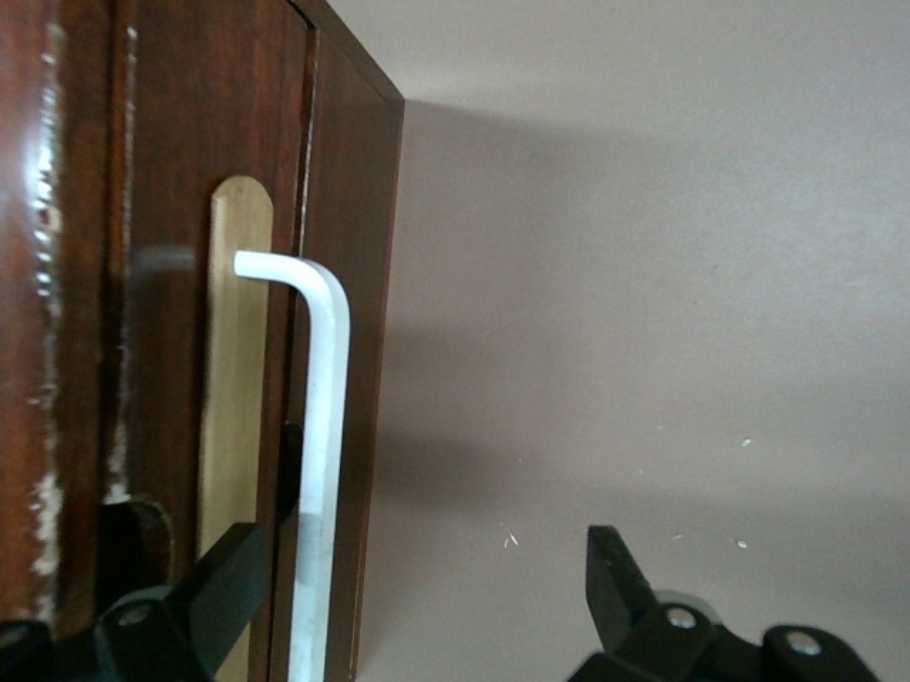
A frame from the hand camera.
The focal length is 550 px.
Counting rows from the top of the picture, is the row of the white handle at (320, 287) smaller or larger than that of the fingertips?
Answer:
smaller
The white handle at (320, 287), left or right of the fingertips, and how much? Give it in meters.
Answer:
0.028 left
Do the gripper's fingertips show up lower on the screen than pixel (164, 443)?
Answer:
yes
